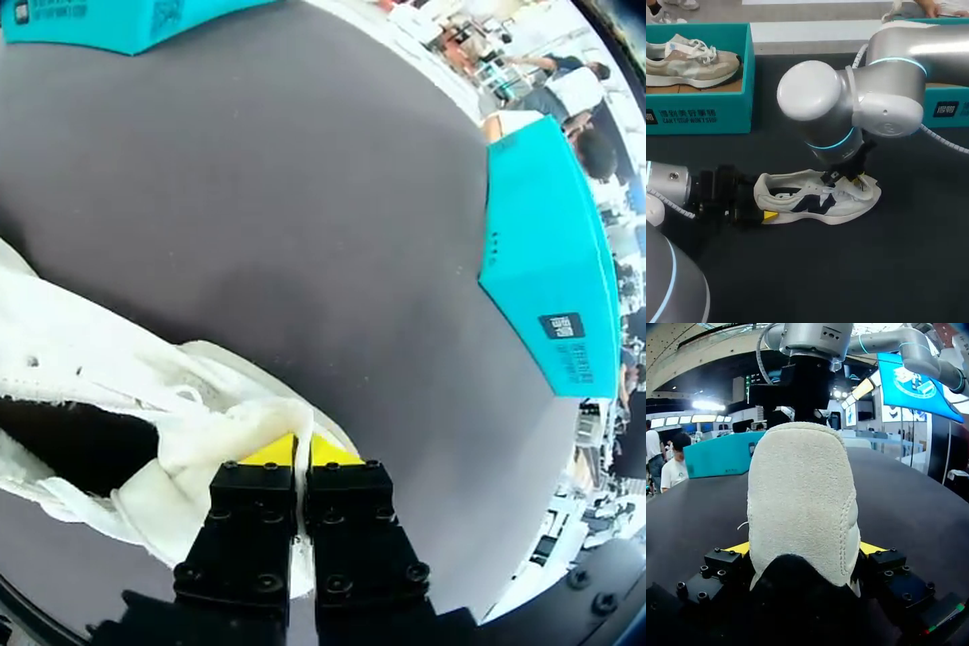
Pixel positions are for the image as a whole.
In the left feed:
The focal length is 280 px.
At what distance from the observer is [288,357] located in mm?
169

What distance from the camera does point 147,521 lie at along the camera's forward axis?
8.9 cm

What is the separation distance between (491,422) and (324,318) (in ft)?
0.784

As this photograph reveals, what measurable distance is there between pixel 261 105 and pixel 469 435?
35.4 centimetres

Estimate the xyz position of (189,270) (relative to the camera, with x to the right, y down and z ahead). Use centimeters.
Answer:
(-7.5, -3.1, 14.6)

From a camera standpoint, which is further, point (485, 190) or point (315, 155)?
point (485, 190)

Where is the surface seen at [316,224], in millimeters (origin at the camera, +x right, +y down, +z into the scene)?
(-3, -66, 185)

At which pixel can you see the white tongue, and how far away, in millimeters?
(207, 428), 110 millimeters

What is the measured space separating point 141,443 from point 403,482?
196mm

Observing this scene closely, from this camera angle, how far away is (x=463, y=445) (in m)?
0.240

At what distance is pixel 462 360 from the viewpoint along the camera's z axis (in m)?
0.243

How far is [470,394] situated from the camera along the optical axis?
0.811ft

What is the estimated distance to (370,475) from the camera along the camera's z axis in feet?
0.260

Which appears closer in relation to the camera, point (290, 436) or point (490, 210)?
point (290, 436)

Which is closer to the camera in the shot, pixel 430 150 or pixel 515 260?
pixel 515 260

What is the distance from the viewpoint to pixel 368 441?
0.189 metres

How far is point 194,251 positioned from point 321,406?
123 mm

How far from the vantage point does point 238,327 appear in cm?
15.6
